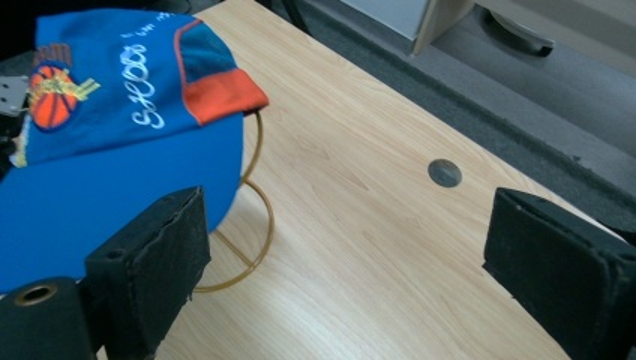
So how far away from us is the cap at <111, 135> in this picture?
[A] 0.076 m
[B] 0.016 m
[C] 0.035 m
[D] 0.163 m
-> D
So how far away from us is the spot at pixel <38, 176> in this picture?
[A] 0.071 m
[B] 0.107 m
[C] 0.244 m
[D] 0.162 m
-> D
So how far away from us is the spot at pixel <498, 33> in this picture?
[A] 5.804 m
[B] 2.555 m
[C] 3.851 m
[D] 1.695 m
-> D
So how far away from us is the spot at pixel <324, 239> in this picture?
[A] 1.890 m
[B] 0.404 m
[C] 0.874 m
-> B
So how far away from us is the spot at pixel <371, 20> in this picture?
[A] 5.238 m
[B] 2.870 m
[C] 1.572 m
[D] 9.561 m
-> C
